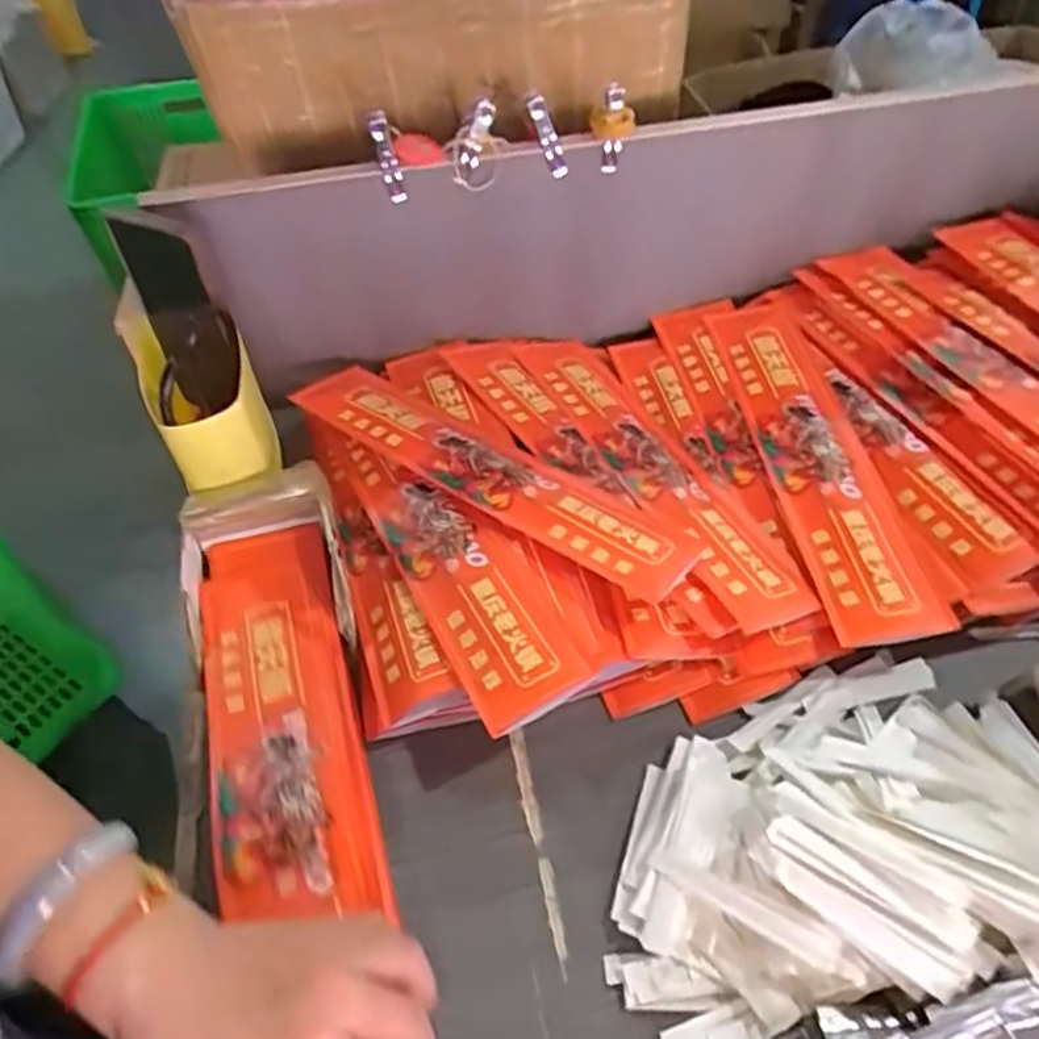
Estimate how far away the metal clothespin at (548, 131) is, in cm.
56.5
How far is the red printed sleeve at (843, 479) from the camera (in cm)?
57.4
